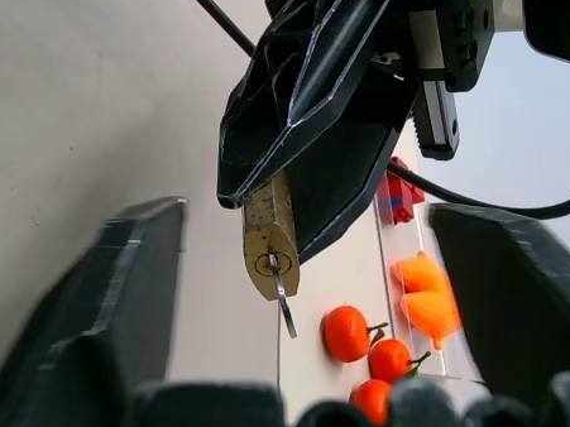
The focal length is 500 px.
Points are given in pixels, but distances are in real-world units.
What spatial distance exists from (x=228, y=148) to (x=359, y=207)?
43mm

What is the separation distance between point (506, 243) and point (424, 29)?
0.06m

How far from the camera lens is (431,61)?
0.12 meters

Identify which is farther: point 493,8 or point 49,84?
point 49,84

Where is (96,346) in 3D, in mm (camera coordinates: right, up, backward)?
(-24, -17, -64)

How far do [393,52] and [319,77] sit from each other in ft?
0.14

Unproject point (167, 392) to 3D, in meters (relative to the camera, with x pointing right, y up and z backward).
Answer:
(-0.013, -0.019, -0.055)

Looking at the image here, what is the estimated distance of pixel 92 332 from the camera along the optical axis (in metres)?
0.06

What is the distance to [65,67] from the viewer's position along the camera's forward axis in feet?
0.65

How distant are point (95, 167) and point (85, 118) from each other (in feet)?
0.07

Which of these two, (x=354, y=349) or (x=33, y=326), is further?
(x=354, y=349)

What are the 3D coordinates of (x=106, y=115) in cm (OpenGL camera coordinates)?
(-7.7, 4.3, -21.4)

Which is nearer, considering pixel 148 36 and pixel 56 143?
pixel 56 143

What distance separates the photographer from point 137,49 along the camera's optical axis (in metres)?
0.24

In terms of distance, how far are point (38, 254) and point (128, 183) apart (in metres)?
0.06

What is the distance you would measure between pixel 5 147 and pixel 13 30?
0.05 meters

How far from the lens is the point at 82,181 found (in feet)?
0.64

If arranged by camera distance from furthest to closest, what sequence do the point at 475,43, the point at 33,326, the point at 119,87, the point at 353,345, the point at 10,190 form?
the point at 353,345, the point at 119,87, the point at 10,190, the point at 475,43, the point at 33,326

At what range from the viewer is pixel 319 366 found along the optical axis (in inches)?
13.78

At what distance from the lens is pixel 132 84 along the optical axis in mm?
234

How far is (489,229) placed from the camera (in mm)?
85

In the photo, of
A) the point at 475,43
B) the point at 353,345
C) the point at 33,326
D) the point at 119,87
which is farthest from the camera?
the point at 353,345

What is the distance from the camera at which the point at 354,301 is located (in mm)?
443
